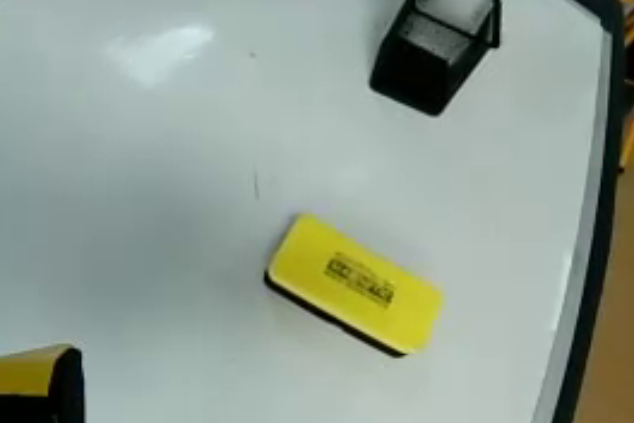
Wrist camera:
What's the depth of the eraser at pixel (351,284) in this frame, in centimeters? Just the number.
30.6

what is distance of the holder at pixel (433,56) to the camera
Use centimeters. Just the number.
40.3

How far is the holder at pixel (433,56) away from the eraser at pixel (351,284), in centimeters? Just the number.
19.5

